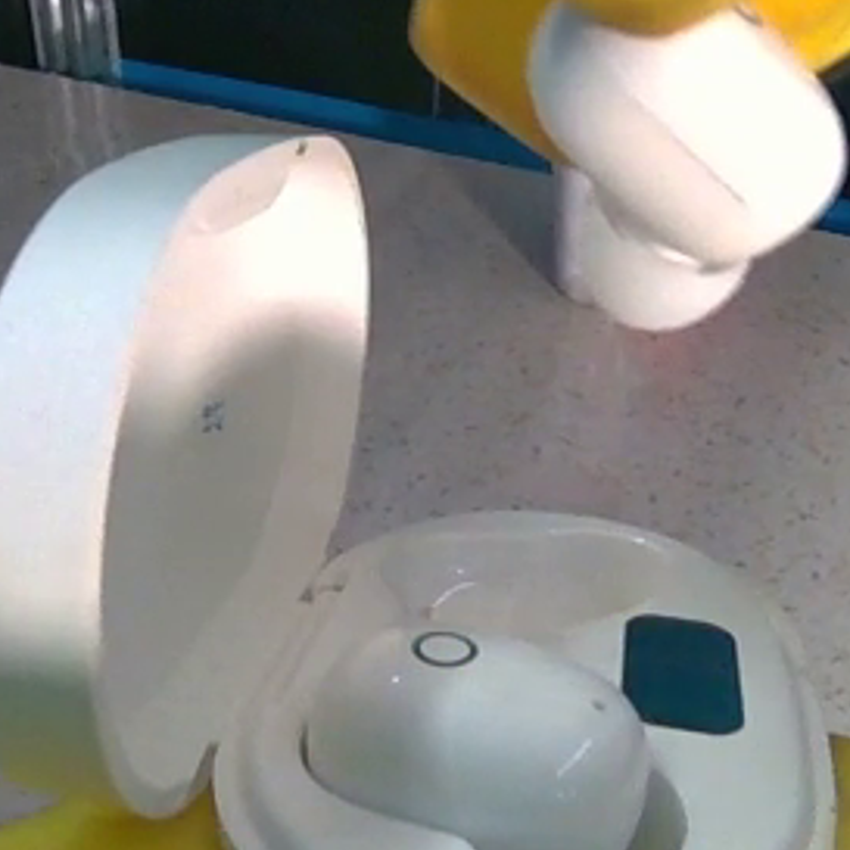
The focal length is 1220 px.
direction to move the charging case seen at [151, 614] to reach the seated earbud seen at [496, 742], left or right: right
direction to move the lid to reach the seated earbud, left or right: right
The vertical direction in the picture that takes the charging case seen at [151, 614] to the lid is up.
The vertical direction in the picture that takes the lid to the seated earbud is down.
